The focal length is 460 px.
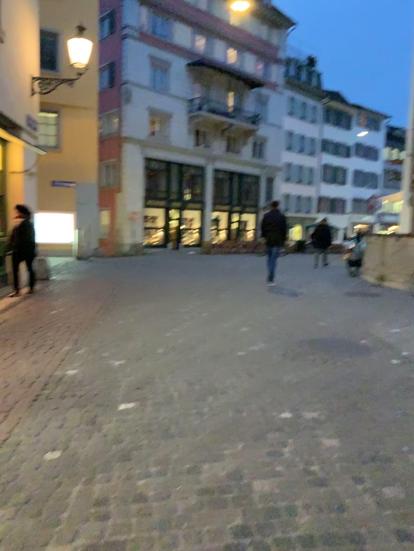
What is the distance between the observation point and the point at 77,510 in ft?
6.92

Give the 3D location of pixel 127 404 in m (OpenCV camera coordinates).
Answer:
(-0.58, 0.99, 3.33)

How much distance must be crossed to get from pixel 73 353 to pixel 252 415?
2.21m

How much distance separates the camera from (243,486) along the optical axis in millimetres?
2266

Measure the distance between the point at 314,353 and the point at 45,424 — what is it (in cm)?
278

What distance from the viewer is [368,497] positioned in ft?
7.21

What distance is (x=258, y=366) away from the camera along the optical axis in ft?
13.9

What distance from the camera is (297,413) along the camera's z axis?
3191mm

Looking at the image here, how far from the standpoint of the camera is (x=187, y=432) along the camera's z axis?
2.88 metres

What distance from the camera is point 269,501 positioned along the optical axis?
2.14 meters

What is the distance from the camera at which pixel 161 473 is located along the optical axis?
94.3 inches

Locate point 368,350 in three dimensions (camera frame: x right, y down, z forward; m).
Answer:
(1.76, 0.88, 4.95)

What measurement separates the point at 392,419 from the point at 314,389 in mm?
677

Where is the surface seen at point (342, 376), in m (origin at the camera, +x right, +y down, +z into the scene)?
(1.21, 0.95, 4.05)

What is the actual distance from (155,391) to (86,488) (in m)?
1.31

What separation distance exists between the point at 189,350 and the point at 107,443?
6.56 feet

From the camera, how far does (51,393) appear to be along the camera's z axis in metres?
3.56
